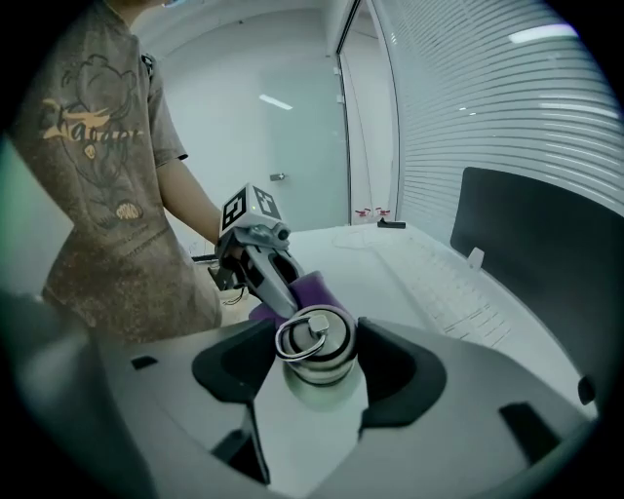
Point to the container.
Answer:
x=314, y=349
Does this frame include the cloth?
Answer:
yep
